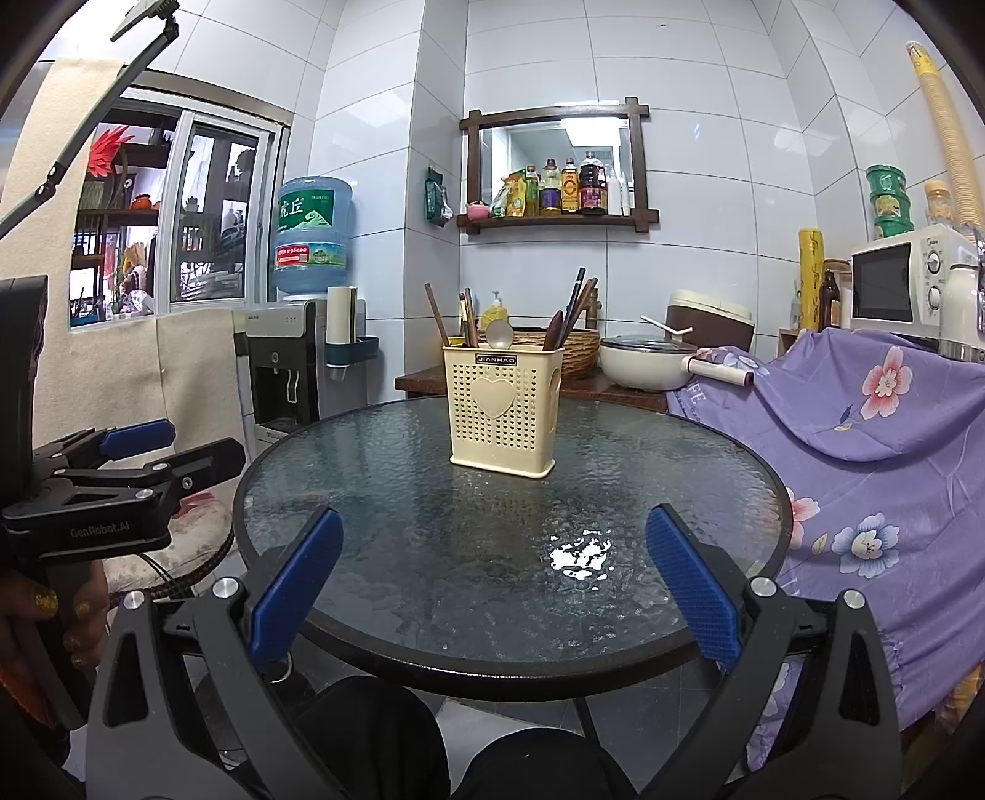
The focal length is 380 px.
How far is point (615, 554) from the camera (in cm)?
30.6
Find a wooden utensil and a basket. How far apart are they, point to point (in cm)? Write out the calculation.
Wooden utensil: at (552, 337), depth: about 42.4 cm
Basket: at (500, 392), depth: about 45.5 cm
Gap across the image: about 8.6 cm
Depth gap = 45.5 - 42.4 = 3.1 cm
Distance = sqrt(gap across the image^2 + depth gap^2) = sqrt(8.6^2 + 3.1^2) = 9.1 cm
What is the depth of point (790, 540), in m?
0.275
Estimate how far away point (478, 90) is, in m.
1.296
